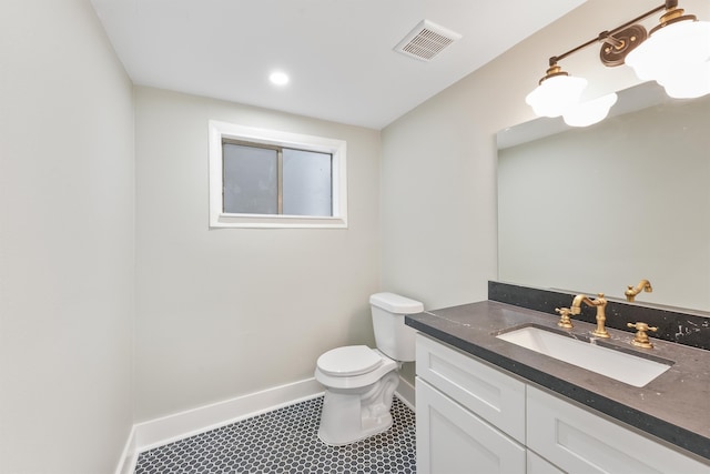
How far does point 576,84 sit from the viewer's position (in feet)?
3.76

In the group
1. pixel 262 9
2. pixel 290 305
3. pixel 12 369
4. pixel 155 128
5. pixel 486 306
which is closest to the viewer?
pixel 12 369

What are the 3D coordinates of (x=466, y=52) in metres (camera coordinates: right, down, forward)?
(0.58, -0.96, 1.47)

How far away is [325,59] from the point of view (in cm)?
151

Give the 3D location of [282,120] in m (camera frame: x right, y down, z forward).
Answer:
(-0.55, -0.88, 2.14)

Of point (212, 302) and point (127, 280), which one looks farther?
point (212, 302)

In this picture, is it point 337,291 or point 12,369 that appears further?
point 337,291

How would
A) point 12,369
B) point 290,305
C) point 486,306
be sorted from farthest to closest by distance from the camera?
point 290,305
point 486,306
point 12,369

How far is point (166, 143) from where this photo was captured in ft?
5.89

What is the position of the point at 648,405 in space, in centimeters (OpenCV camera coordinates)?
(63, 36, 61)

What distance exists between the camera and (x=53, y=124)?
0.86 metres

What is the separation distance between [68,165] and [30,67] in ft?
1.04

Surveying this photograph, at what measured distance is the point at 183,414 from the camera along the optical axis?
183 cm

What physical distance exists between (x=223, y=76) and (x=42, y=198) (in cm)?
120

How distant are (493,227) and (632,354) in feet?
2.66

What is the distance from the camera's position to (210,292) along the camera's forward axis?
191 centimetres

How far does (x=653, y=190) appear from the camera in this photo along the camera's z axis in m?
1.01

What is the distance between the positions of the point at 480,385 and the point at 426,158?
1.50 m

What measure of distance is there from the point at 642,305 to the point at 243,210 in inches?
88.3

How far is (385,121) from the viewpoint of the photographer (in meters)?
2.35

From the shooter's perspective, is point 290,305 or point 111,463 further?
point 290,305

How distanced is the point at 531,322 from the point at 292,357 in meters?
1.68

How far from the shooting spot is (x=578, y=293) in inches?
47.8
